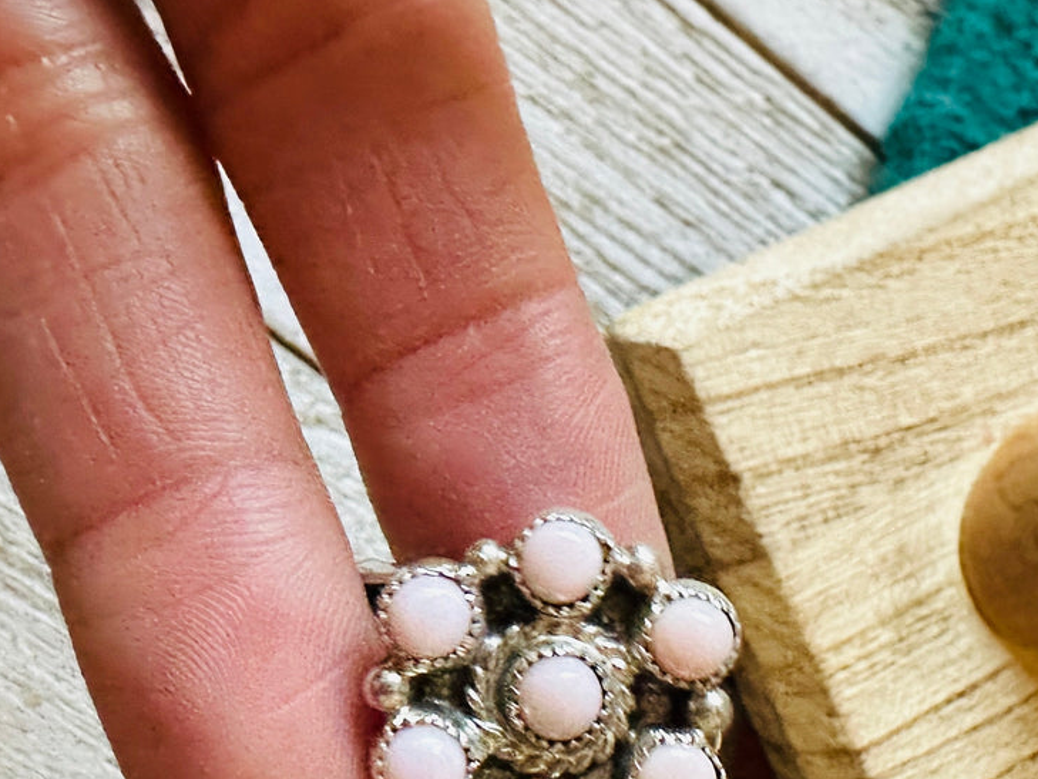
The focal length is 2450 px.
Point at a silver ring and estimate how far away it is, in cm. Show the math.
Pixel: (553, 697)
Endpoints: (383, 660), (721, 738)
Size in pixels = √((721 − 383)² + (738 − 660)²) = 347 px
Actual size ≈ 2.3 cm
Distance = focal length × actual size / size in pixels = 2450 × 2.3 / 347 = 16.2 cm
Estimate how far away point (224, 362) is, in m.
0.173
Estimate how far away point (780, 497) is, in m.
0.191
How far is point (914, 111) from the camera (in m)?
0.216
